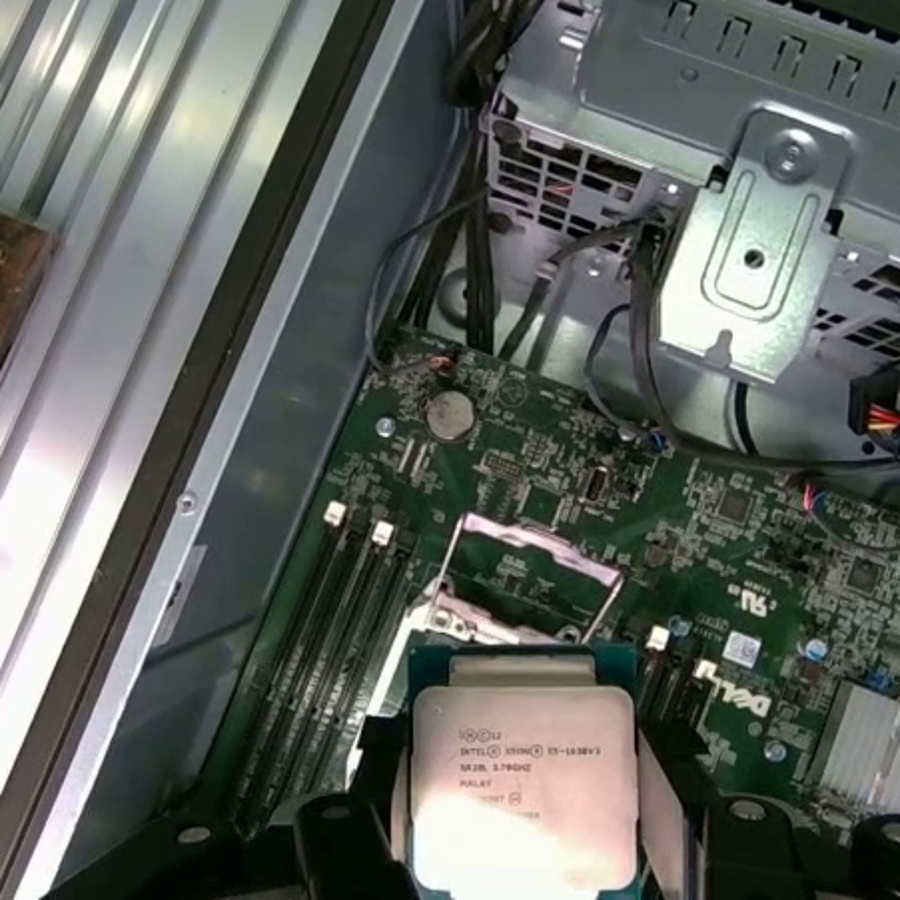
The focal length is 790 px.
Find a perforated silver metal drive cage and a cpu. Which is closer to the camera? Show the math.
Perforated silver metal drive cage: pixel (781, 242), depth ~ 25.1 cm
Cpu: pixel (519, 783), depth ~ 14.2 cm
Depths: 14.2 < 25.1
Closer to the camera: cpu
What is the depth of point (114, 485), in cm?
35.1
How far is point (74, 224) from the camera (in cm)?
36.0
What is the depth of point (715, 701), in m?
0.317
